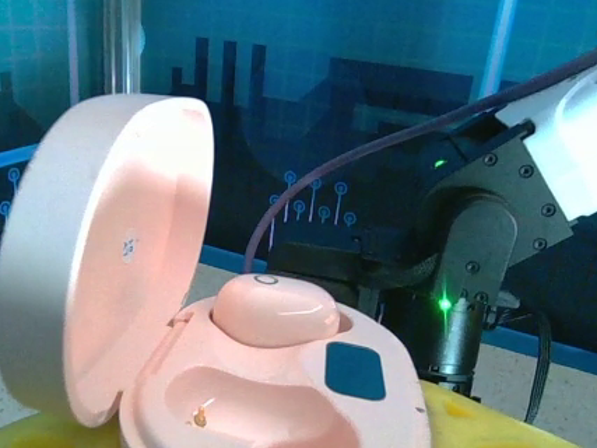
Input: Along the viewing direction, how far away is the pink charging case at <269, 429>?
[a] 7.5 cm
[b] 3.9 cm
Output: [a] 7.5 cm
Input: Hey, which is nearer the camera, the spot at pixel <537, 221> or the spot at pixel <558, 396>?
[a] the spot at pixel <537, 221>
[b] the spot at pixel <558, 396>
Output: [a] the spot at pixel <537, 221>
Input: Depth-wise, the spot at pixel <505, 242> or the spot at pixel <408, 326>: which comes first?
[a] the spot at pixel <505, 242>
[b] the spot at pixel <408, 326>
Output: [a] the spot at pixel <505, 242>
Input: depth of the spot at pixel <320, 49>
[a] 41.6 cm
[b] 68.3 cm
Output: [b] 68.3 cm
